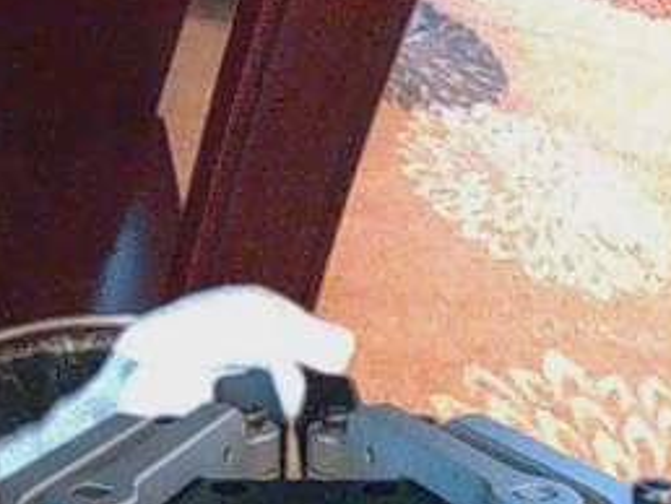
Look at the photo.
Give me the depth of the surface at (29, 406).
[1] 38.9 cm
[2] 27.5 cm
[3] 54.9 cm
[4] 19.4 cm
[1] 38.9 cm
Depth to the surface at (542, 250), please.
[1] 105.9 cm
[2] 67.7 cm
[1] 105.9 cm
Could you estimate how far the surface at (534, 416) is from the camera?
[1] 312.0 cm
[2] 592.3 cm
[3] 164.4 cm
[4] 86.6 cm
[4] 86.6 cm
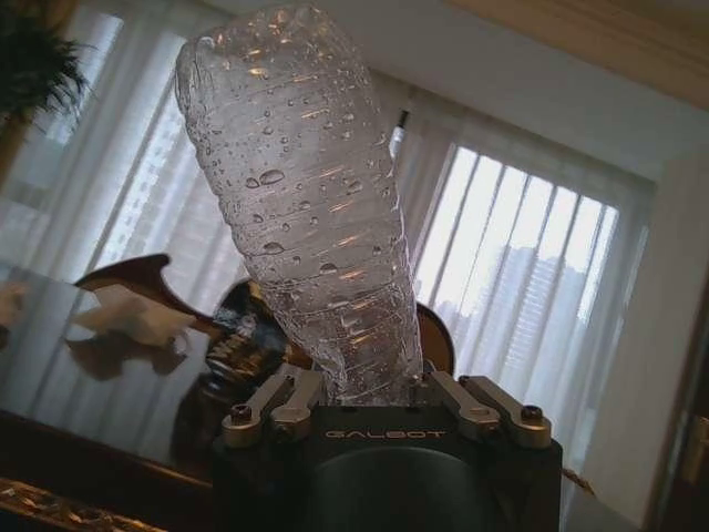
Give me the depth of the surface at (586, 268).
[1] 158.3 cm
[2] 348.7 cm
[3] 234.9 cm
[4] 106.7 cm
[3] 234.9 cm
Depth to the surface at (589, 390), please.
[1] 226.4 cm
[2] 475.1 cm
[3] 107.9 cm
[1] 226.4 cm
Could you estimate how far the surface at (584, 39) is from the camera?
[1] 87.8 cm
[2] 299.3 cm
[3] 552.6 cm
[4] 162.1 cm
[4] 162.1 cm
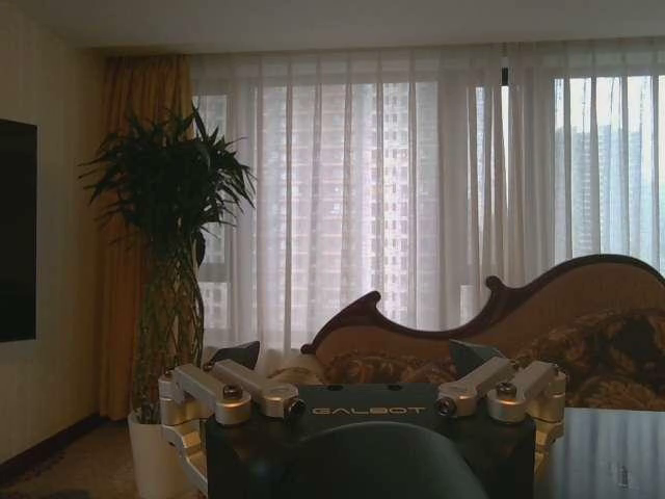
Give me the depth of the surface at (644, 169).
[1] 494.2 cm
[2] 242.4 cm
[2] 242.4 cm
Depth to the potted plant at (171, 228), please.
[1] 183.8 cm
[2] 107.7 cm
[1] 183.8 cm
Could you estimate how far the surface at (27, 233) is from the camera?
[1] 32.6 cm
[2] 57.1 cm
[3] 174.9 cm
[4] 99.9 cm
[3] 174.9 cm
